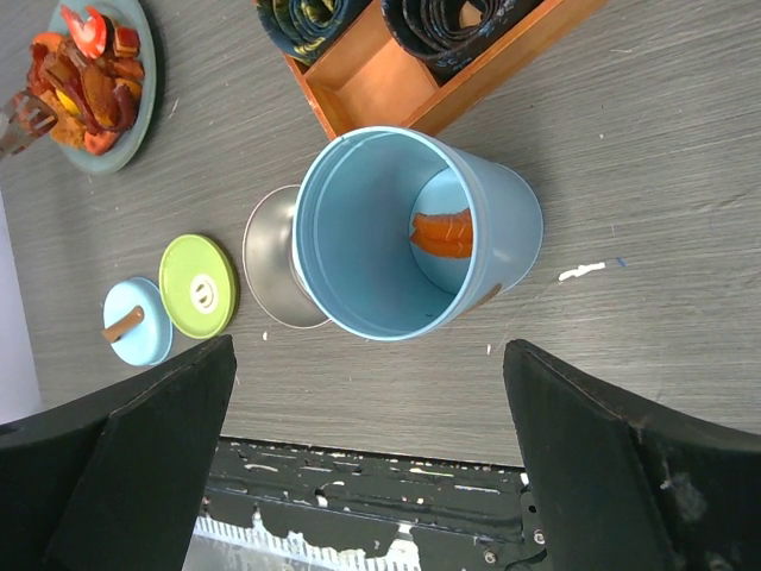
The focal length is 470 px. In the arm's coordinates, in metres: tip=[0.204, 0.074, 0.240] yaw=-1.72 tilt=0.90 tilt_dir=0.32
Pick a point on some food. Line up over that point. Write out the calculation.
Food: at (442, 234)
Where the gripper would land: (459, 311)
Offset right in the picture ≈ -0.054 m
Offset up in the picture ≈ 0.038 m
Picture right, in the arm's axes = (cos(yaw), sin(yaw)) = (cos(-1.72), sin(-1.72)) = (-0.149, -0.989)
Picture up, in the arm's axes = (-sin(yaw), cos(yaw)) = (0.989, -0.149)
Move = offset right × picture right + offset up × picture up = -0.054 × (-0.149, -0.989) + 0.038 × (0.989, -0.149) = (0.046, 0.048) m
Target = tip + move = (0.204, 0.074) + (0.046, 0.048) = (0.250, 0.122) m
Distance to move = √(0.046² + 0.048²) = 0.066 m
Lined up already (within 0.02 m)? 0.066 ≥ 0.02, so no
